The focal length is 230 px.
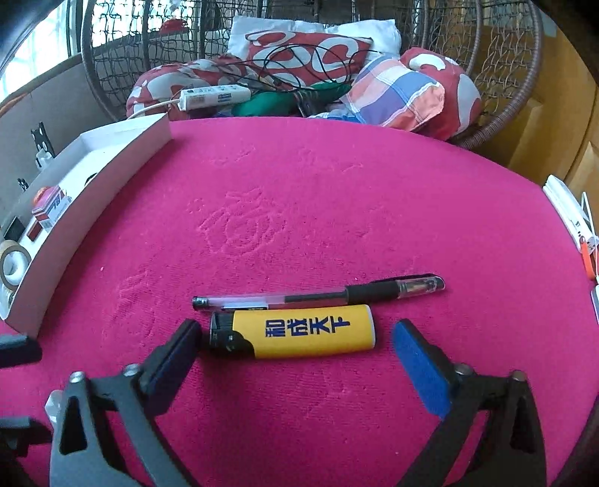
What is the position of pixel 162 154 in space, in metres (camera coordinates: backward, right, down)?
(-0.225, -0.161, -0.118)

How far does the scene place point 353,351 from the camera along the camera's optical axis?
0.10 metres

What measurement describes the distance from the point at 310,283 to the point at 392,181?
0.13 meters

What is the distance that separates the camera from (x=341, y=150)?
219 mm

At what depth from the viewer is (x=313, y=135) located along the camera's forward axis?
241mm

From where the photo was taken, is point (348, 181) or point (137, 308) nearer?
point (137, 308)

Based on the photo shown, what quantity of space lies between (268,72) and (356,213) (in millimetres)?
598

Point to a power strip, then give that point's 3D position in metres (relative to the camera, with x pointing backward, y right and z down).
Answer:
[213, 97], at (-0.311, -0.141, -0.265)

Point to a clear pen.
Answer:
(319,296)

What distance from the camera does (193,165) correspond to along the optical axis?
20.5cm

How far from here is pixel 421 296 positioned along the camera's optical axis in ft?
0.41

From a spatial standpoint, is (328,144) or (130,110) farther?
(130,110)

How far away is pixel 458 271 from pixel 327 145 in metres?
0.17

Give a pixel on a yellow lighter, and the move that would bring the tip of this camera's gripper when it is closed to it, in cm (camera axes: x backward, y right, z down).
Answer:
[300,332], offset (2.9, 0.0, -0.1)

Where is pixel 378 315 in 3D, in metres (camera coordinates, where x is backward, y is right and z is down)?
(-0.118, 0.045, 0.034)

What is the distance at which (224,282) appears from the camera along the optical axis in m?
0.13

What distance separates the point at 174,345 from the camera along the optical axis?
0.08 m

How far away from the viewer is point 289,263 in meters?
0.14

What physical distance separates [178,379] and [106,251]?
0.14 m

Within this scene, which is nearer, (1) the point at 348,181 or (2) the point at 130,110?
(1) the point at 348,181
